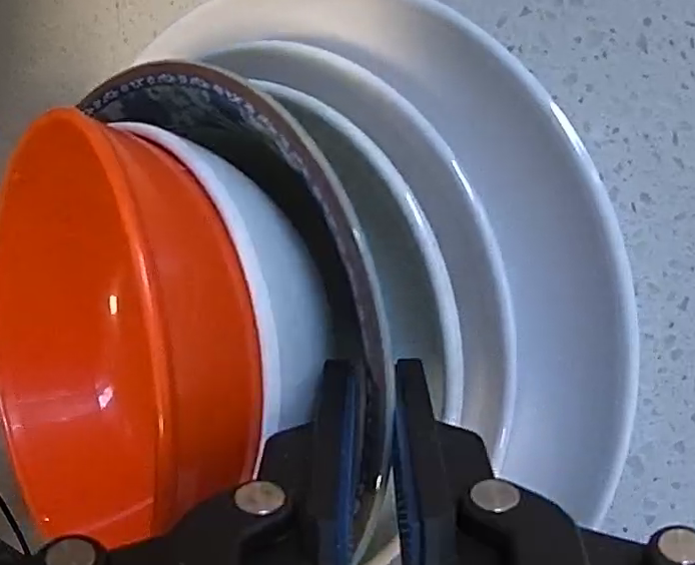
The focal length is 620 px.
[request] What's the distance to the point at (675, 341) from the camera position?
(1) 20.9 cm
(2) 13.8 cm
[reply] (2)
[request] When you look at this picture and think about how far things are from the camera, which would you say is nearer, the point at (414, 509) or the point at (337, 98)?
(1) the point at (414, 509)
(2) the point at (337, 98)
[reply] (1)
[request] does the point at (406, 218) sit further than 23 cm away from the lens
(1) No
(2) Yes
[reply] (1)
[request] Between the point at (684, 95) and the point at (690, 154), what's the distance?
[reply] 1.5 cm
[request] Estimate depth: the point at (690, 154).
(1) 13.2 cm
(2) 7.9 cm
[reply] (1)
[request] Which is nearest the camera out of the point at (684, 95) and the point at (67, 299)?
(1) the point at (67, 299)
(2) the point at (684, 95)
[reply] (2)
